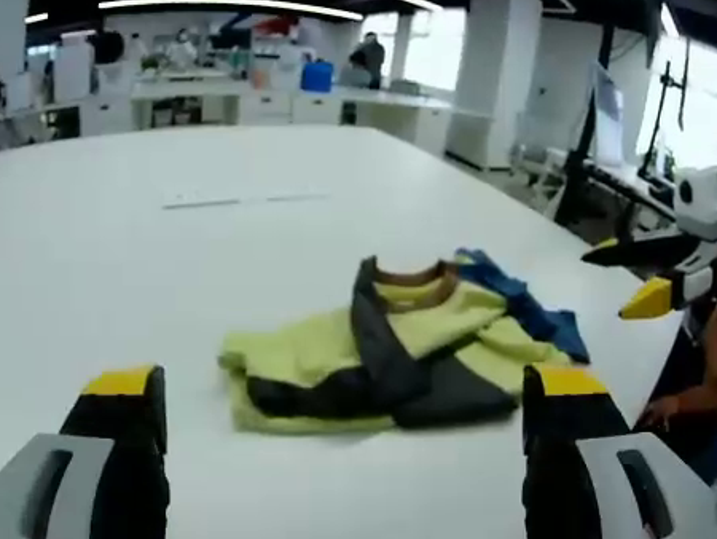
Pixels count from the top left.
deeper of the point at column 520, row 267 and the point at column 64, row 286: point at column 520, row 267
estimated 3D distance, the point at column 520, row 267 to the point at column 94, row 77 (mm): 2548
the point at column 332, row 421 z distance from camera (mm): 228
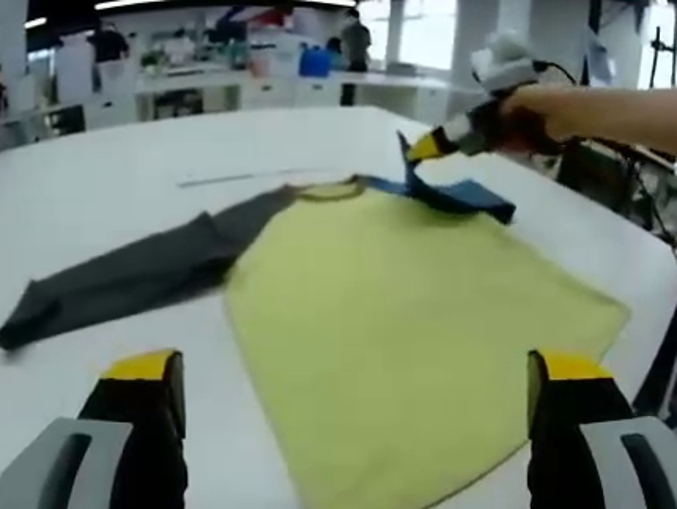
deeper of the point at column 270, row 438 and the point at column 246, row 325: point at column 246, row 325
estimated 3D distance, the point at column 537, row 402 to the point at column 270, row 438 (mm): 160
the point at column 328, row 142 z distance from camera (mm): 730
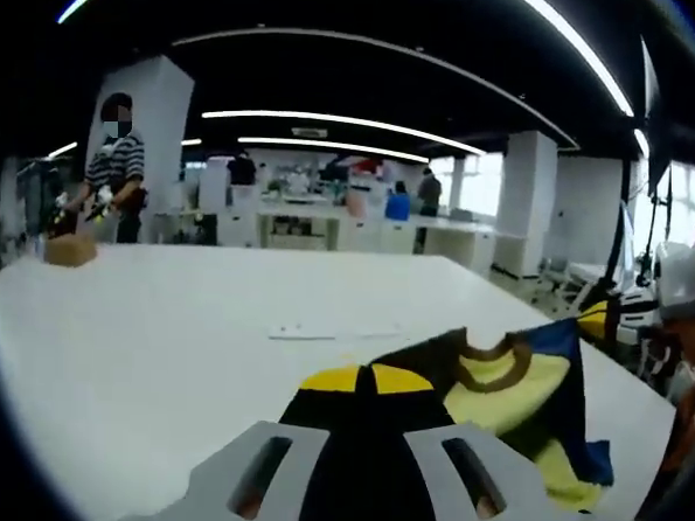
deeper of the point at column 568, row 223 and the point at column 318, row 141: point at column 318, row 141
estimated 3D distance, the point at column 219, row 365 to the point at column 318, row 141 (mm): 6207
the point at column 438, row 133 z distance from camera (mm): 4740
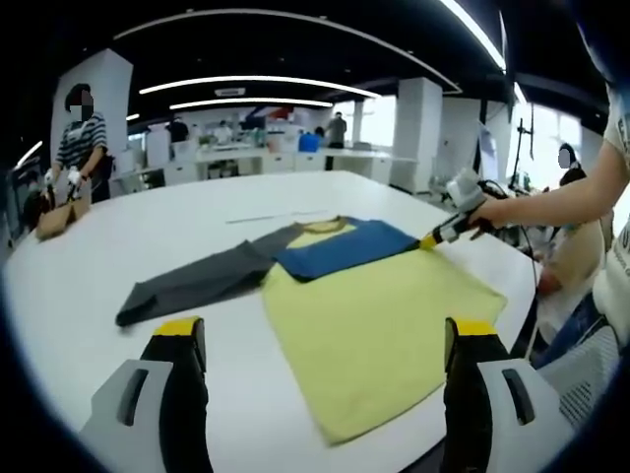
deeper of the point at column 474, row 313 and the point at column 237, row 107: point at column 237, row 107
estimated 3D distance, the point at column 348, row 259 to the point at column 474, row 313 (mm): 245
the point at column 457, row 83 z distance from camera (mm): 3036
